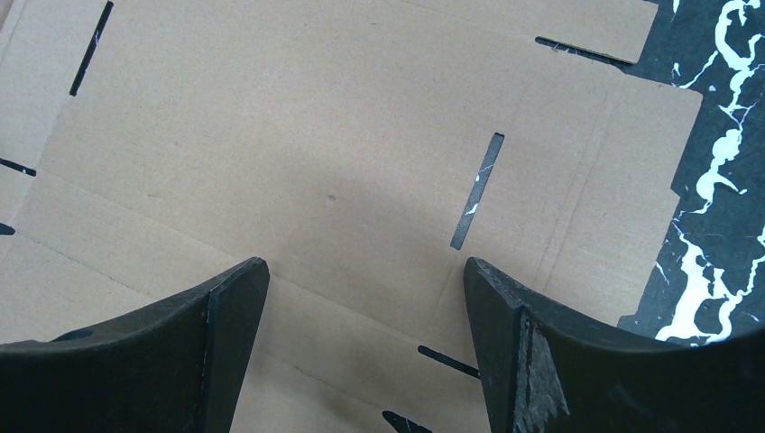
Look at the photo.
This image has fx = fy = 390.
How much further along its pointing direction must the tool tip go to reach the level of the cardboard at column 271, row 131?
5.8 cm
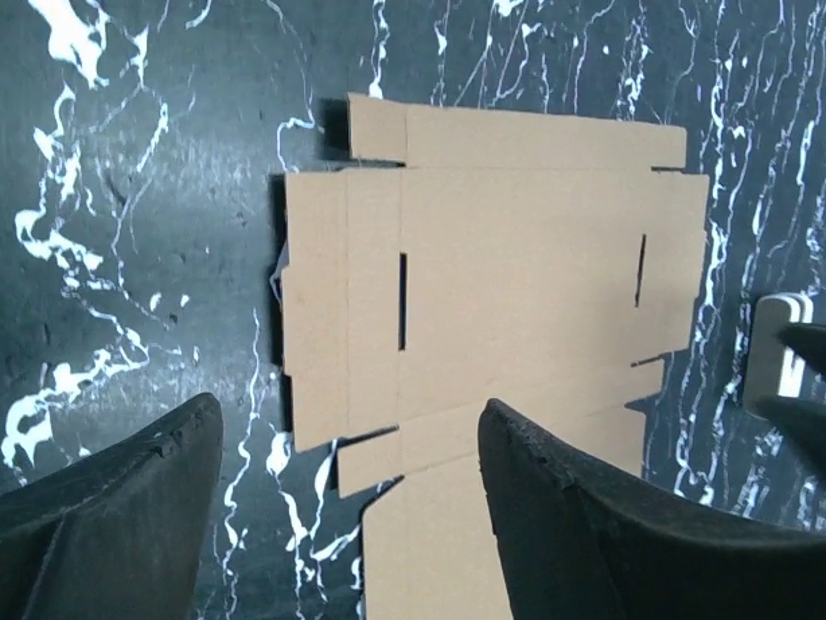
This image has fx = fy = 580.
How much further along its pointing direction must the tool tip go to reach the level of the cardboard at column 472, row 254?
14.6 cm
